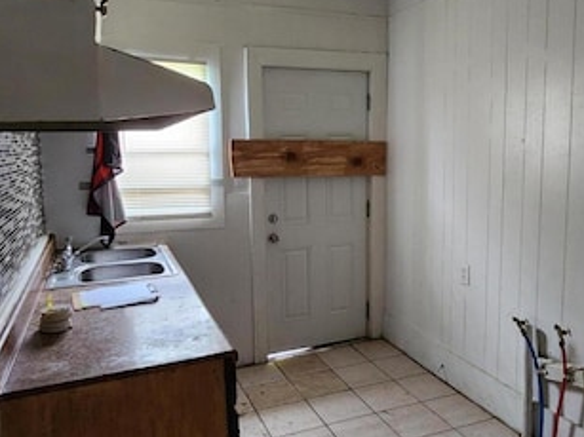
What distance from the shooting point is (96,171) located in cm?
298

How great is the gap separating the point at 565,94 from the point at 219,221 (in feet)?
7.07

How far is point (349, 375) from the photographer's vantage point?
10.8 feet

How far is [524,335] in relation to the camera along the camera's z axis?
245cm

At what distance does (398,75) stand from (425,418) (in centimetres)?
223

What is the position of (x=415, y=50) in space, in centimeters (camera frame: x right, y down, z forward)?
(82, -111, 326)

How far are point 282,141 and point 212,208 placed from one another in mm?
644

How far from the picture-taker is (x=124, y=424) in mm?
1420

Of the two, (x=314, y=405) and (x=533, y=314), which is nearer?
(x=533, y=314)

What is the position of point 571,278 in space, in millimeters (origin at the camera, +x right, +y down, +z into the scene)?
(1268, 270, 2223)

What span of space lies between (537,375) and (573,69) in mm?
1436

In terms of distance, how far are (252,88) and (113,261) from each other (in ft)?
4.51

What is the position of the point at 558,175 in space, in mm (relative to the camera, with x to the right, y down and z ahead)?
(1226, -198, 2250)

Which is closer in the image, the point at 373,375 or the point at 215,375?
the point at 215,375

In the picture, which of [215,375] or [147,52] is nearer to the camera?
[215,375]

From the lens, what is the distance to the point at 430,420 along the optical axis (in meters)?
2.71

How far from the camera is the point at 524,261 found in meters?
2.49

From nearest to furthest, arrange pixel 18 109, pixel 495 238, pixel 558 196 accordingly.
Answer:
pixel 18 109, pixel 558 196, pixel 495 238

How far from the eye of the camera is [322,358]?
11.7 feet

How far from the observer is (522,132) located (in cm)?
242

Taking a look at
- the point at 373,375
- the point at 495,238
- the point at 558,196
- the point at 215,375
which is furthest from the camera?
the point at 373,375

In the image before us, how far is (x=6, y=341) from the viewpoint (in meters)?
1.52

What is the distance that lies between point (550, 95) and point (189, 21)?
2.12 m
